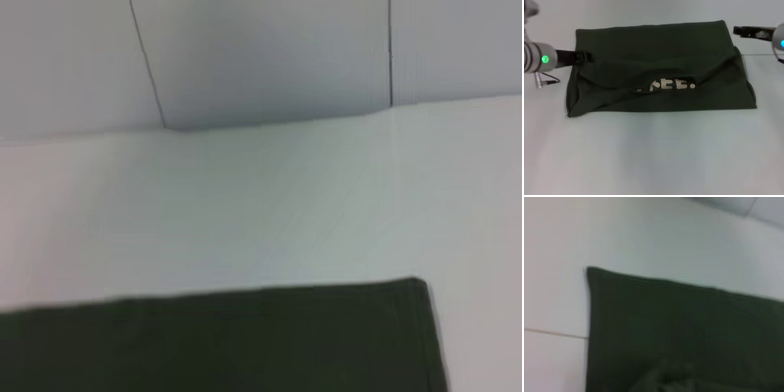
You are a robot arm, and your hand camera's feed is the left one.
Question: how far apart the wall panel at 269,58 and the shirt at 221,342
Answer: Going straight from the wall panel at 269,58 to the shirt at 221,342 covers 50.5 centimetres.

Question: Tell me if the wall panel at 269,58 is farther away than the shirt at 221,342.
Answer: yes

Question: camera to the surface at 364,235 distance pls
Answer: The z-distance from the camera to the surface at 364,235 is 53.5 centimetres.

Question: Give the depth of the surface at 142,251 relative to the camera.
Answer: Judging by eye, the surface at 142,251 is 59.2 centimetres from the camera.

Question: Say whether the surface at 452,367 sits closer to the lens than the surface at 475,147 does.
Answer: yes

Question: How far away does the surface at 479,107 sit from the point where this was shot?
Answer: Seen from the camera, the surface at 479,107 lies at a depth of 76.2 centimetres.

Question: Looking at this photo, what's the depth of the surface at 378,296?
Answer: The z-distance from the camera to the surface at 378,296 is 45.2 centimetres.

